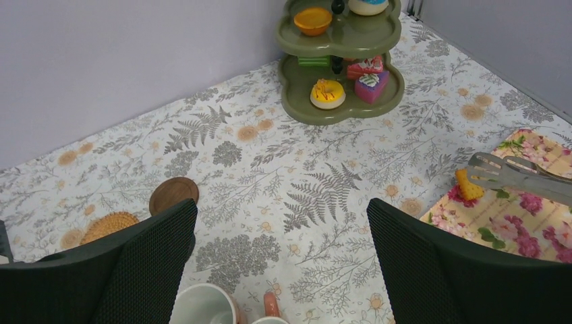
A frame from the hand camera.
Best lateral move for the gripper to clear the rose-print tray at (x=511, y=221): left.
If the robot picked up the floral cloth at (x=289, y=175), it would carry it to the rose-print tray at (x=511, y=221) by moving it to the right in the frame.
To line the mug at (x=205, y=306) up with the gripper, the robot's other arm would have to move it in this image to the right.
